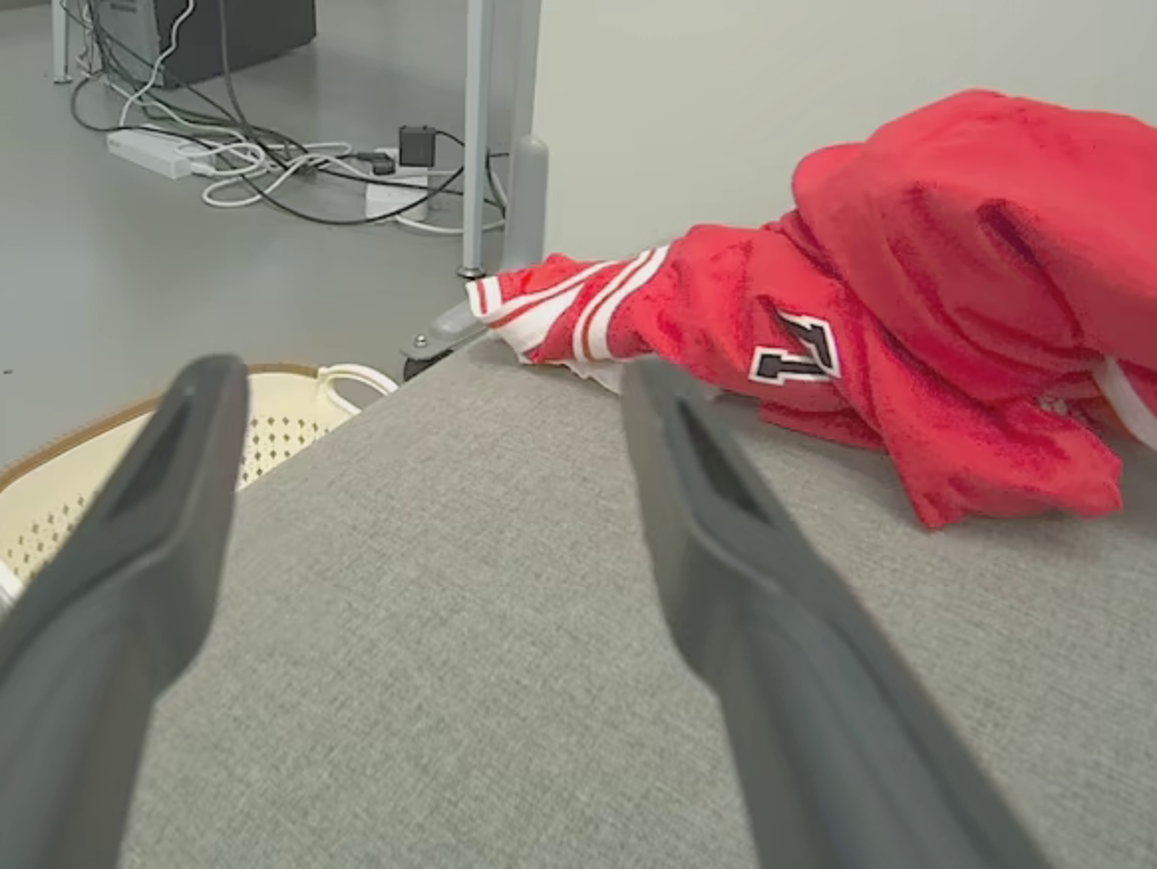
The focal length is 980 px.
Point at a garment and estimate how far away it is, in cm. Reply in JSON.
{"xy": [985, 289], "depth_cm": 28.8}
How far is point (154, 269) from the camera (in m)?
1.313
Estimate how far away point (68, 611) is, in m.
0.072
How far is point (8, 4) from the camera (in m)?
2.608
